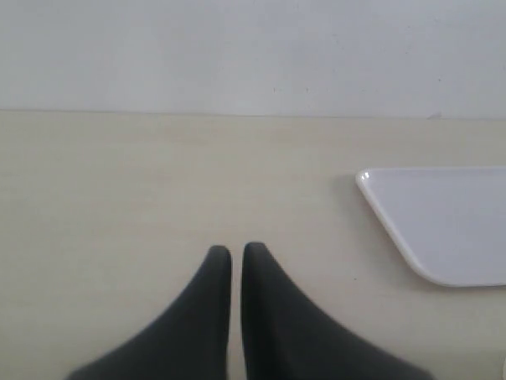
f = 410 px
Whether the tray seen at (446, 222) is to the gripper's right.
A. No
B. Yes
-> B
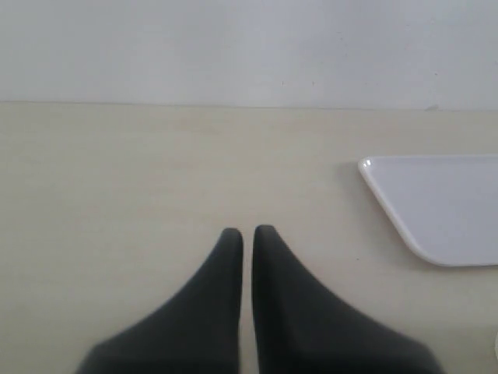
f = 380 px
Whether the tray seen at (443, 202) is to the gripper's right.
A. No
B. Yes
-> B
